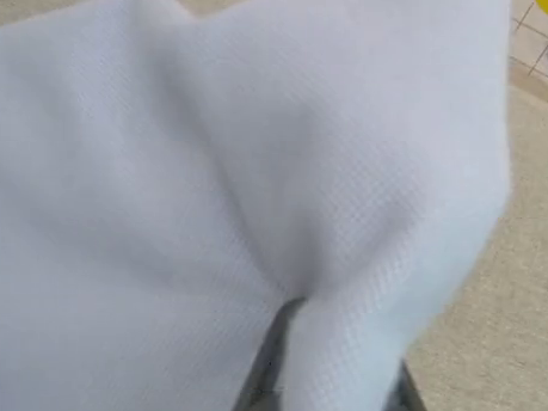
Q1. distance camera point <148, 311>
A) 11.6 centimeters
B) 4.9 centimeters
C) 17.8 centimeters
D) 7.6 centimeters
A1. A

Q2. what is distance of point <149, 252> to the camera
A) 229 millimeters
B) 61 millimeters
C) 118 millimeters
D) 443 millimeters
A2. C

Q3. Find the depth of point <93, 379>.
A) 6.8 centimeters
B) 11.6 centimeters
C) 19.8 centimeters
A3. B

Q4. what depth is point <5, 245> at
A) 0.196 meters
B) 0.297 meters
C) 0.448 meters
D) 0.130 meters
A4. D

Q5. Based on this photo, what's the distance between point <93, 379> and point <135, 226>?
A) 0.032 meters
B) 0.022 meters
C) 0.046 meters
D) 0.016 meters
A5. A

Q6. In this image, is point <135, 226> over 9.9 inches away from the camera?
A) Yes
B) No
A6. B

